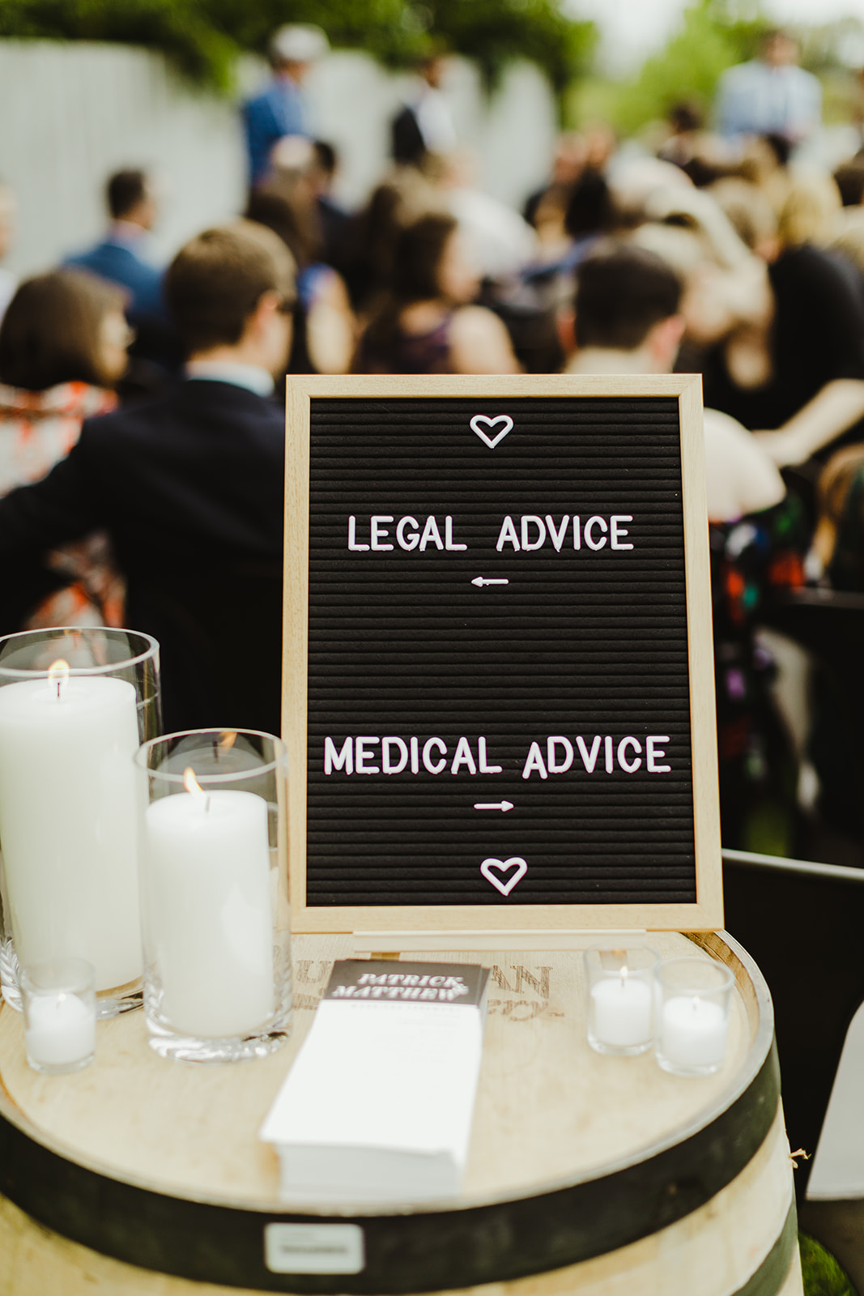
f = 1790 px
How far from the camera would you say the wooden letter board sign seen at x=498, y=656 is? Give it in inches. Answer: 48.6 inches
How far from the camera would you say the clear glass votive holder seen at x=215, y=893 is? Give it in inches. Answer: 42.1 inches
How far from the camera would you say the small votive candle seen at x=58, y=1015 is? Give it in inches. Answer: 42.9 inches
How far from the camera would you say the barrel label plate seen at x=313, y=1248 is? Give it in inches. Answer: 37.7 inches
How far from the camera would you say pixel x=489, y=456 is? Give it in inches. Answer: 49.3 inches
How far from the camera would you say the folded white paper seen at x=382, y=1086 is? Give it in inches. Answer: 40.7 inches
